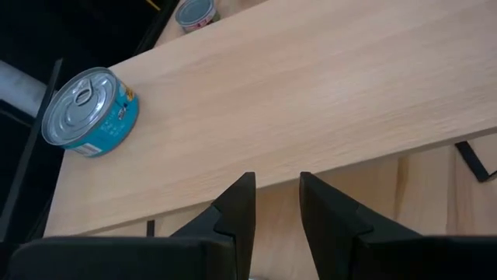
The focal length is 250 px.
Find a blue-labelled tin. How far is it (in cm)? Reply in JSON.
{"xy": [90, 116], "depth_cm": 22.2}
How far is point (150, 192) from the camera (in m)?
0.213
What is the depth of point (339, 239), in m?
0.065
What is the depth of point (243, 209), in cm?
7.2
